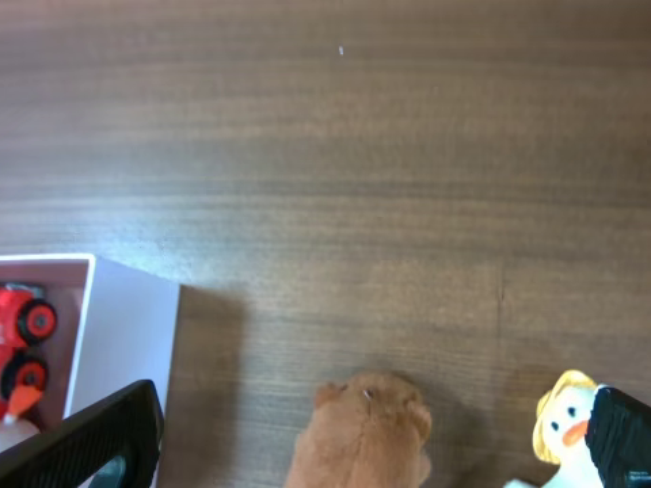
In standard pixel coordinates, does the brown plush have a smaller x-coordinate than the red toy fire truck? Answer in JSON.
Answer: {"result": "no"}
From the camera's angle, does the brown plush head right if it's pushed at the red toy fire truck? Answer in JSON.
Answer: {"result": "no"}
